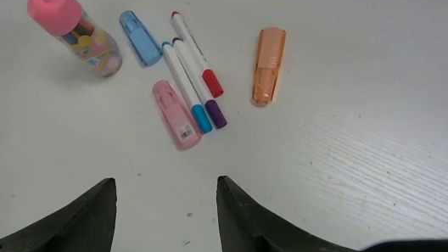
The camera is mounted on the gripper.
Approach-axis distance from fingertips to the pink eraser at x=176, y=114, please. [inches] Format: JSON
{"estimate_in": 6.7}
